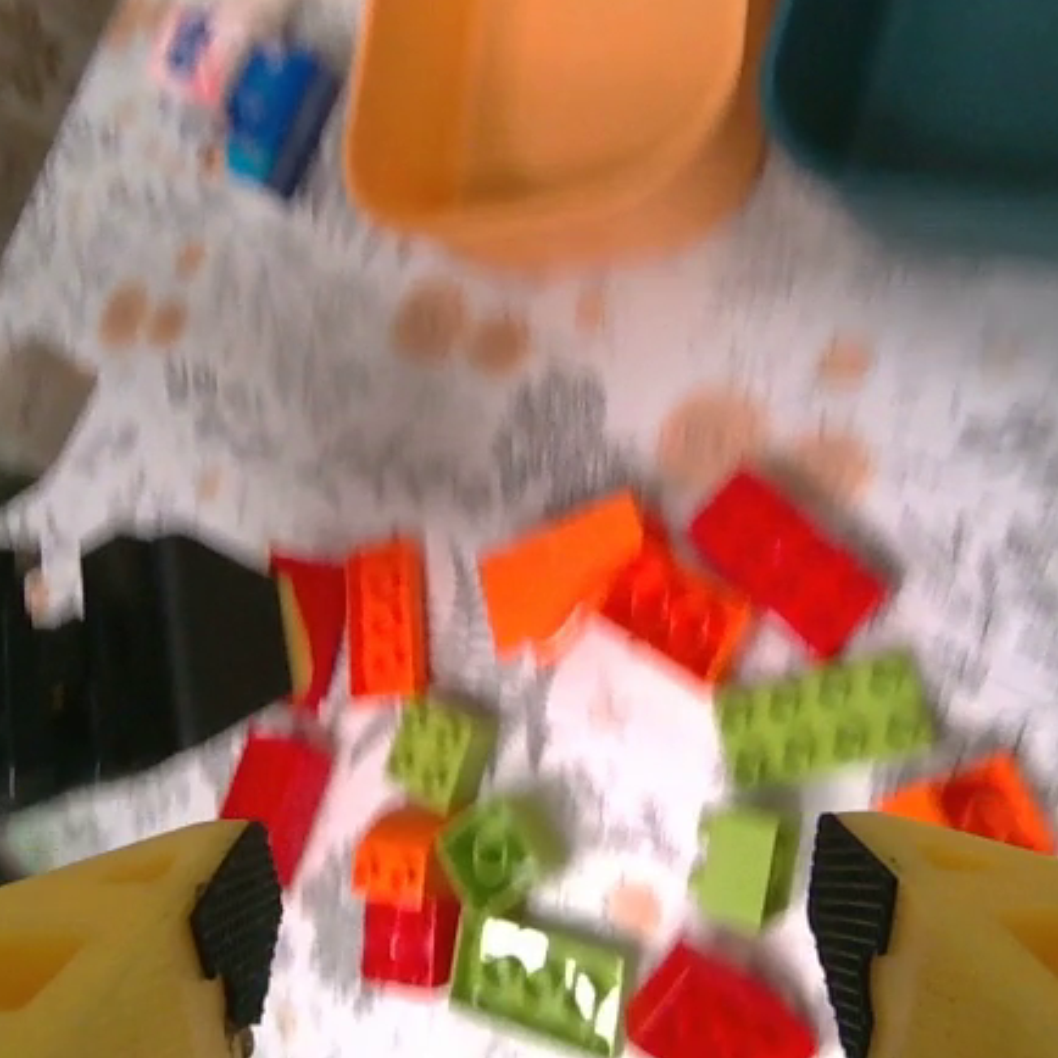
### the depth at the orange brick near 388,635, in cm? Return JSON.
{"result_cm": 38.0}

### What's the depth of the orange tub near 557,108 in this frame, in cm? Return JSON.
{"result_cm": 40.8}

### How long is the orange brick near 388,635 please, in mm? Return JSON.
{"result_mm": 61}

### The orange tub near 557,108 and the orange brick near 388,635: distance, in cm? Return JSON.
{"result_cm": 23.4}

